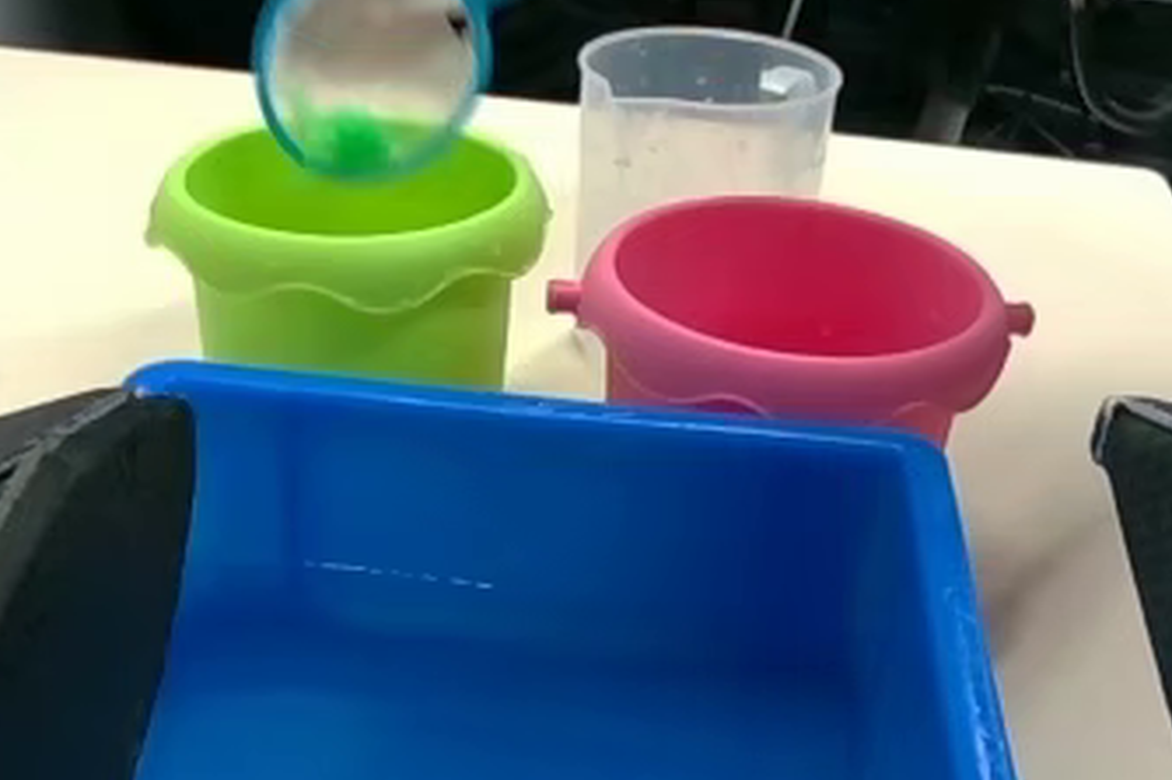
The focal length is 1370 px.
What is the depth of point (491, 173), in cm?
44.8
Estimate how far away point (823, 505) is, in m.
0.33
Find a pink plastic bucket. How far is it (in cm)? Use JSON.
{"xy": [746, 302], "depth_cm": 43.7}
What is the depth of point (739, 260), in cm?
43.2
